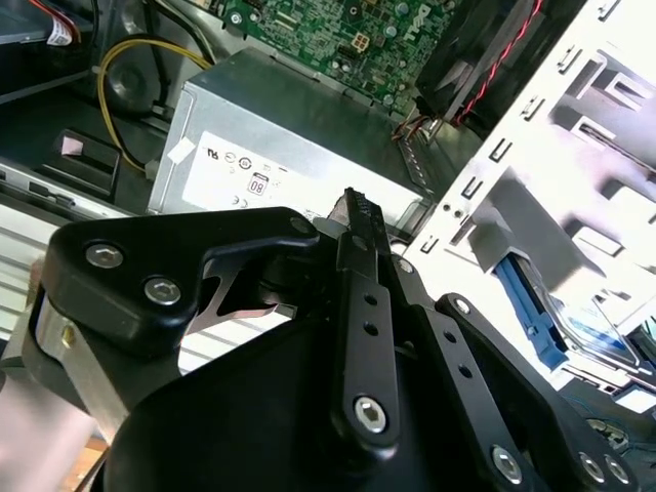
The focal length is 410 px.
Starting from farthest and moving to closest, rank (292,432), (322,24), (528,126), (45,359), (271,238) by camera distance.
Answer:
1. (322,24)
2. (528,126)
3. (271,238)
4. (45,359)
5. (292,432)

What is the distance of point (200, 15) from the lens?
0.305 metres

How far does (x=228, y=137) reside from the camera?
0.205 meters

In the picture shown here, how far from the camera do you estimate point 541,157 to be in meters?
0.357

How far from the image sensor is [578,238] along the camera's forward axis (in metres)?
0.386

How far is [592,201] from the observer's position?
37.5cm

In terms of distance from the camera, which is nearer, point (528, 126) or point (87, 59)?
point (528, 126)

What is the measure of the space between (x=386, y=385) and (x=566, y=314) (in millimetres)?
305

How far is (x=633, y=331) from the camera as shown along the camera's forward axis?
477 mm

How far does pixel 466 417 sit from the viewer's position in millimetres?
72

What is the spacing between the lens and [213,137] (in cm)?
20.5

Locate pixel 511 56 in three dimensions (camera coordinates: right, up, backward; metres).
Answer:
(0.082, 0.082, -0.178)

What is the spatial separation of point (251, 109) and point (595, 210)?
342mm

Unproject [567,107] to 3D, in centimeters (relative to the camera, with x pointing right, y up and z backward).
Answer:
(19.9, 11.2, -33.2)

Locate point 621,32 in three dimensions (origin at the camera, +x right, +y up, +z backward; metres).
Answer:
(0.224, 0.160, -0.305)

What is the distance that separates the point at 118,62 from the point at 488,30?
0.284 meters

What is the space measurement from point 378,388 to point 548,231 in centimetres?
28.0

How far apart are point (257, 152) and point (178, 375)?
0.152 meters

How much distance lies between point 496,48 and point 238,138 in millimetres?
126

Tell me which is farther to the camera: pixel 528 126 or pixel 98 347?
pixel 528 126

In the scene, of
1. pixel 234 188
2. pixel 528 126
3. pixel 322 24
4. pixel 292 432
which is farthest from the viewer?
pixel 322 24

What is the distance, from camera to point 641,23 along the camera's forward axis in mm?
303

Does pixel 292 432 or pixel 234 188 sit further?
pixel 234 188
